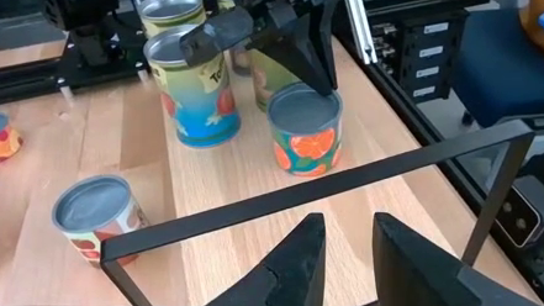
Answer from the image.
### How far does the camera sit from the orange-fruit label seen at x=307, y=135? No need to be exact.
13in

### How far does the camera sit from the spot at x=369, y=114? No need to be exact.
19in

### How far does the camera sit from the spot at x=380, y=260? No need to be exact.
4in

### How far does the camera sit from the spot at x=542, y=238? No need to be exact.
12in

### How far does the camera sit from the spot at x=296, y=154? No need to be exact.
13in

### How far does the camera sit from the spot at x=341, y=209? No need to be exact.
13in

